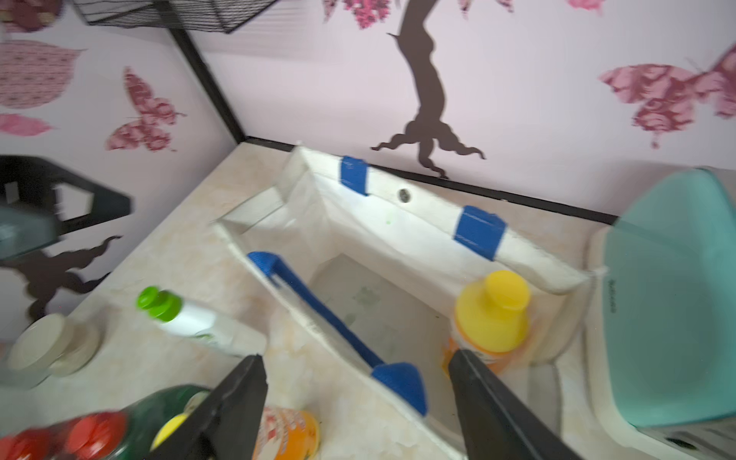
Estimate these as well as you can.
Need depth of the spot at (632, 292) from the camera.
a. 18.3 centimeters
b. 29.3 centimeters
c. 75.5 centimeters
d. 47.1 centimeters
b. 29.3 centimeters
From this vantage point, how far off is the spot at (490, 243)?
a. 22.5 centimeters
b. 10.9 centimeters
c. 5.2 centimeters
a. 22.5 centimeters
What's the depth of the spot at (271, 421) in this frame?
a. 23.3 centimeters
b. 33.8 centimeters
a. 23.3 centimeters
Let me check the distance from the spot at (632, 292) to the spot at (271, 421).
a. 40.6 centimeters
b. 77.3 centimeters
a. 40.6 centimeters
Which object, the spot at (656, 76) or the spot at (398, 123), has more distance to the camera?
a. the spot at (656, 76)
b. the spot at (398, 123)
b. the spot at (398, 123)
If I drew a straight line from the spot at (490, 243) to the spot at (100, 319), how long would it be?
a. 70.8 centimeters
b. 137.2 centimeters
a. 70.8 centimeters
What is the distance between the camera and the spot at (100, 319)?
a. 97.6 centimeters
b. 51.0 centimeters
b. 51.0 centimeters
Let me know the depth of the spot at (464, 243).
a. 24.2 centimeters
b. 49.0 centimeters
a. 24.2 centimeters
